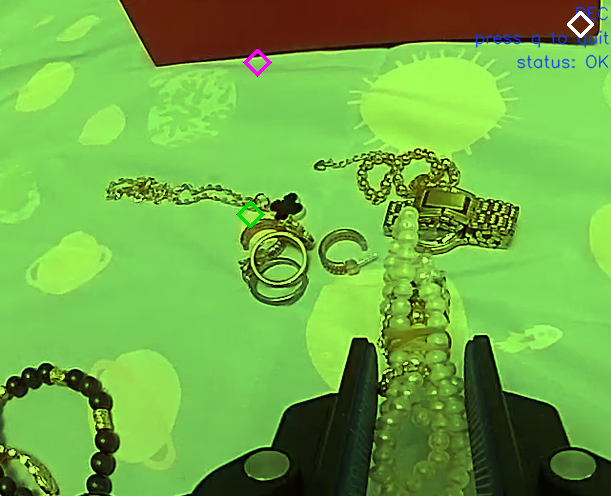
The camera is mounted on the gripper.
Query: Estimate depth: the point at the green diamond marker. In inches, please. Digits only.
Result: 9.1
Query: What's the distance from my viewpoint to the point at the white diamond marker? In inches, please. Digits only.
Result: 8.8
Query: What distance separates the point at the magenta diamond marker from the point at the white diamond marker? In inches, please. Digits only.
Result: 6.2
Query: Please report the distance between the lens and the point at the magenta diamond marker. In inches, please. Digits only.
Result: 11.3
